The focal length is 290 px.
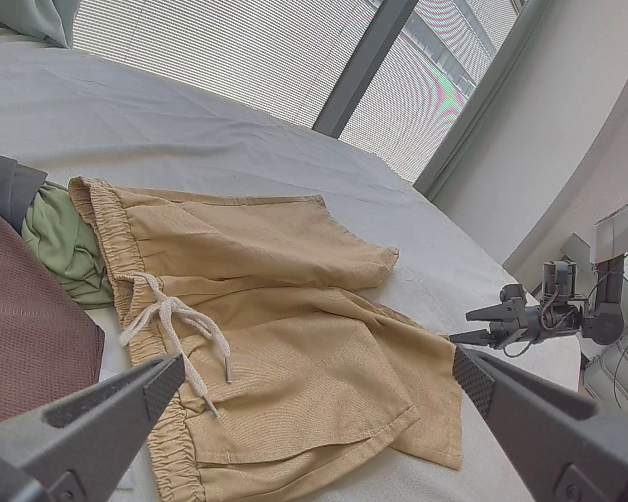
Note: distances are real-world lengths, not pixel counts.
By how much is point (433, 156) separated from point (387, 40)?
3.257 ft

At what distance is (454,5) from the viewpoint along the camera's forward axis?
1217mm

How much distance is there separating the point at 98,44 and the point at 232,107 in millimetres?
572

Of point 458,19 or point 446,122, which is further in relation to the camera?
point 446,122

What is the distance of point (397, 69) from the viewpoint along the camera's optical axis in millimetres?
1381

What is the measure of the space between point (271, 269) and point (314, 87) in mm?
1348

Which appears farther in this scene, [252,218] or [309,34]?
[309,34]

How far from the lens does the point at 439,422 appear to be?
318 mm

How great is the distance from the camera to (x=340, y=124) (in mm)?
1451

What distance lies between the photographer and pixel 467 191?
1946mm

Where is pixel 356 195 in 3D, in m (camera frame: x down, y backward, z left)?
(-0.160, -0.826, -0.125)

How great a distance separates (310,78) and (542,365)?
1475mm

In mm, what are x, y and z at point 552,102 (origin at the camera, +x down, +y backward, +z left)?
(-965, -1453, -1660)

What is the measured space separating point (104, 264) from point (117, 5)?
3.542ft

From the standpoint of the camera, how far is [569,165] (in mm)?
1464

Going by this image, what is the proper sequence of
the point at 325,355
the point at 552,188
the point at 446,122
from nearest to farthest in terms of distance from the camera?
the point at 325,355
the point at 552,188
the point at 446,122

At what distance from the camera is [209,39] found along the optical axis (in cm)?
92.7

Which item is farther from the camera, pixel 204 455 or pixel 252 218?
pixel 252 218

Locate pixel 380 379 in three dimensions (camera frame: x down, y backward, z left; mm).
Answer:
(139, -297, -71)

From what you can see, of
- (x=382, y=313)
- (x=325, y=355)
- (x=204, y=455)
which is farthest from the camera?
(x=382, y=313)

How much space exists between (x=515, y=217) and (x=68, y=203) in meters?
2.25

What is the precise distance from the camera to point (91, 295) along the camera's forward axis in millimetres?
214

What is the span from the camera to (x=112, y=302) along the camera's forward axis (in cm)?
22.5
